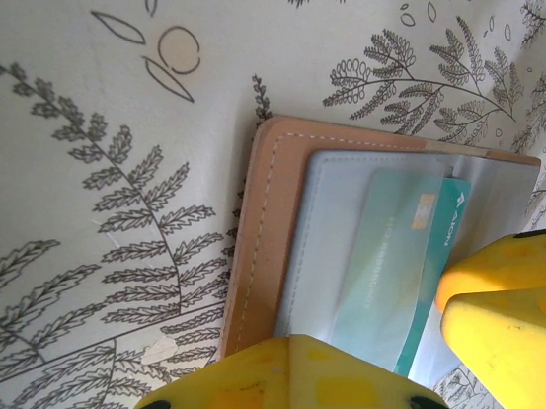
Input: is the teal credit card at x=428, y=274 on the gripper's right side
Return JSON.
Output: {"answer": true}
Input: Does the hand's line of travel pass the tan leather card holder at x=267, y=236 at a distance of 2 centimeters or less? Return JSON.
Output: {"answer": false}
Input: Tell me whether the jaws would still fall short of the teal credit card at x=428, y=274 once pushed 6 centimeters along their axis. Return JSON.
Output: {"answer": false}
